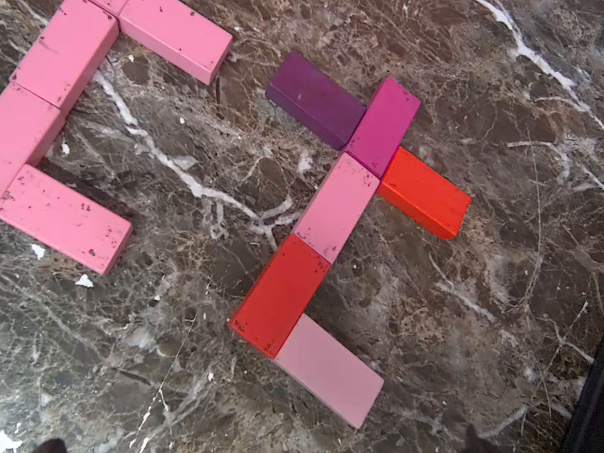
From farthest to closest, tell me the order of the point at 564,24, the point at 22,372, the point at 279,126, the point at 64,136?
1. the point at 564,24
2. the point at 279,126
3. the point at 64,136
4. the point at 22,372

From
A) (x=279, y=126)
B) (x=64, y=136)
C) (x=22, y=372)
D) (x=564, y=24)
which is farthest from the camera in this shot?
(x=564, y=24)

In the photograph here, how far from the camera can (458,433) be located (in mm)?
268

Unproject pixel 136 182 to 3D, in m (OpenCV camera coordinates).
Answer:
(-0.096, -0.024, 0.228)

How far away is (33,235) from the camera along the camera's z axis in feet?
0.636

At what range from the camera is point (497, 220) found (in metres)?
0.307

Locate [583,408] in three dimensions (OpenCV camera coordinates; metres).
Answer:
(0.191, 0.116, 0.302)

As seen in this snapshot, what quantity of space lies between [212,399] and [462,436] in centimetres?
15.9

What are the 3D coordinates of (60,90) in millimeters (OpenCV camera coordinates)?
(-130, -68, 208)

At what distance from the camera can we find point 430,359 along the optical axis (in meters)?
0.270

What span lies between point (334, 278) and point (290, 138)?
87mm

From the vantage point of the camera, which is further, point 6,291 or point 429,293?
point 429,293

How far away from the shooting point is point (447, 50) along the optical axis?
320 mm

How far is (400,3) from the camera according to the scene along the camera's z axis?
12.32 inches

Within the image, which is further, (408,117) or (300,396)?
(408,117)

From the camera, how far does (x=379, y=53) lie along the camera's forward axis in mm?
299

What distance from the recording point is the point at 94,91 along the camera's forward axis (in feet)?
0.749

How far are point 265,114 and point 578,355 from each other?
0.879ft

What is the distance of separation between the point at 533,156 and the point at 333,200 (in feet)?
0.576

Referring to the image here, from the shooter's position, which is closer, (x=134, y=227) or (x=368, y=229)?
(x=134, y=227)

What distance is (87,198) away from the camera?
204 millimetres

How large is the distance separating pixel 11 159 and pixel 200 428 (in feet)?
0.538

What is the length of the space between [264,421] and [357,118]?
17.9cm
